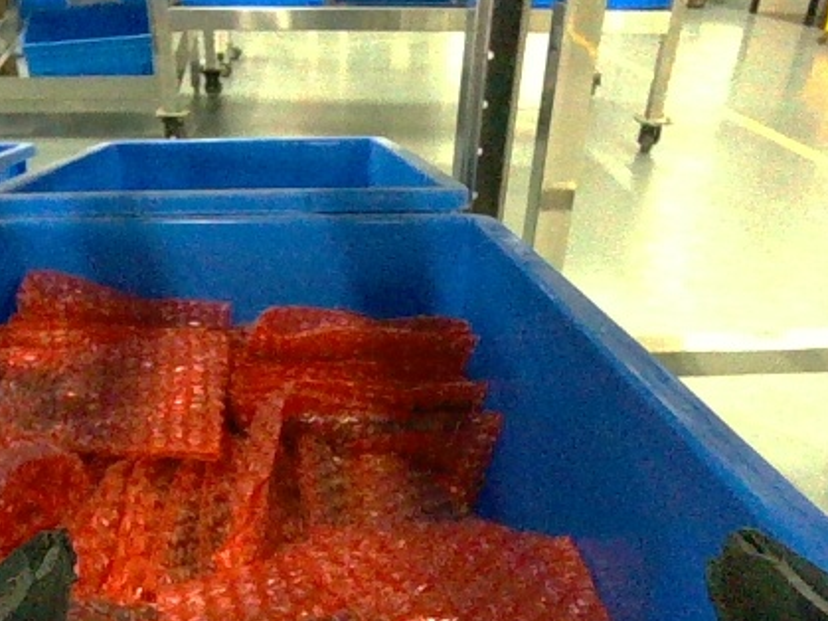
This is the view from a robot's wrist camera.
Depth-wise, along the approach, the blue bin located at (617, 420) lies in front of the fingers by 16.5 cm.
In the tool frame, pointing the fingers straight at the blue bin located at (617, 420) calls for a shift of 9.8 cm right and 8.9 cm down.
